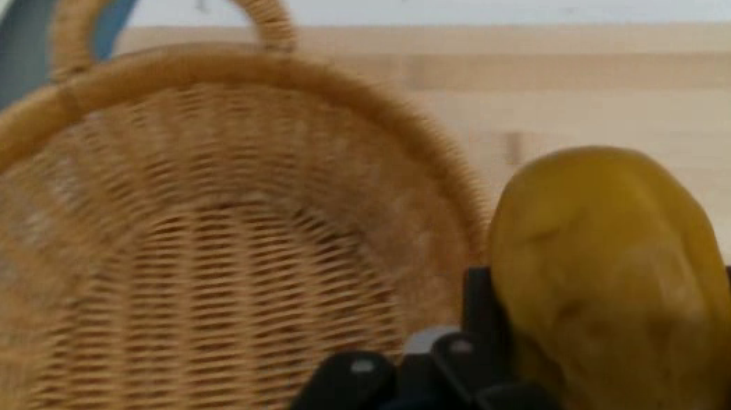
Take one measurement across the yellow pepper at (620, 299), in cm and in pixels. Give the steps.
Physical size ≈ 4.1 cm
Edges: (511, 324), (728, 275)
Size in pixels = √((728 − 511)² + (324 − 275)²) = 222 px
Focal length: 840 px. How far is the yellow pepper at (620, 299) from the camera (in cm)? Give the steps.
Depth = focal length × physical size ÷ size in pixels = 840 × 4.1 ÷ 222 = 15.5 cm
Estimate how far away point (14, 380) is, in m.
0.38
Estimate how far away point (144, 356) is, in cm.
38.2
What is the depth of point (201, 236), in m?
0.41
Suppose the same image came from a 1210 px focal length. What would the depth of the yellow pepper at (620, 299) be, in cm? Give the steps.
Depth = focal length × physical size ÷ size in pixels = 1210 × 4.1 ÷ 222 = 22.3 cm
